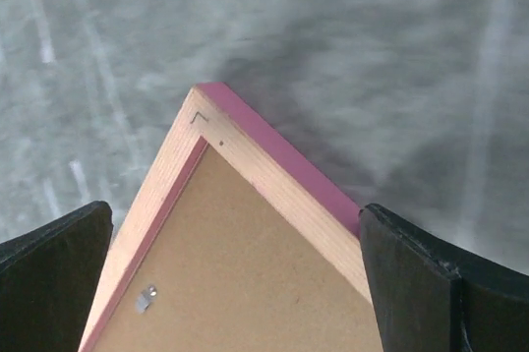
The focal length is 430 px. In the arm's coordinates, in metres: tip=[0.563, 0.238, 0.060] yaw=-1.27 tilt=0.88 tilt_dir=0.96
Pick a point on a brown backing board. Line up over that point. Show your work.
Brown backing board: at (256, 326)
Spot straight below the gripper: (272, 195)
Error right in the image ≈ -0.017 m
Error up in the image ≈ -0.071 m
Image right, in the arm's axes = (cos(yaw), sin(yaw)) = (cos(-1.27), sin(-1.27)) = (0.296, -0.955)
Image up, in the arm's axes = (-sin(yaw), cos(yaw)) = (0.955, 0.296)
Move = error right · image right + error up · image up = -0.017 · (0.296, -0.955) + (-0.071) · (0.955, 0.296) = (-0.073, -0.005) m
Goal = tip + move = (0.563, 0.238) + (-0.073, -0.005) = (0.490, 0.233) m
Length of the move = √((-0.073)² + (-0.005)²) = 0.073 m
Lined up before moving (within 0.02 m)? 0.073 ≥ 0.02, so no
